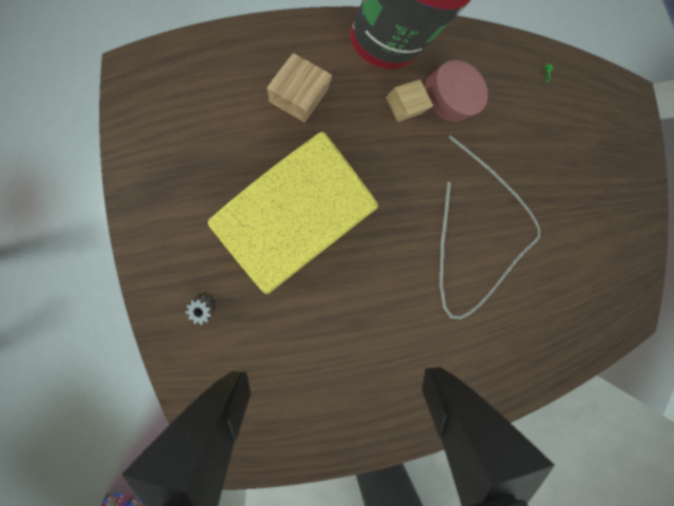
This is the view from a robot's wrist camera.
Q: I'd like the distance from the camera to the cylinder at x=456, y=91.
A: 9.4 inches
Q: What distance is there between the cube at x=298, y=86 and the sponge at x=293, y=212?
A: 3.8 inches
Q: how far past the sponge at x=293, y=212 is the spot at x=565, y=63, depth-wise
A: 2.0 inches
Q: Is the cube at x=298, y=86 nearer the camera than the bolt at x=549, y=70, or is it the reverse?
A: the cube
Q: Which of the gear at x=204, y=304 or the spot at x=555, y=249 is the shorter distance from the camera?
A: the gear at x=204, y=304
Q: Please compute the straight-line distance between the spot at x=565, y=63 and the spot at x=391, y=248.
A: 13.9 inches
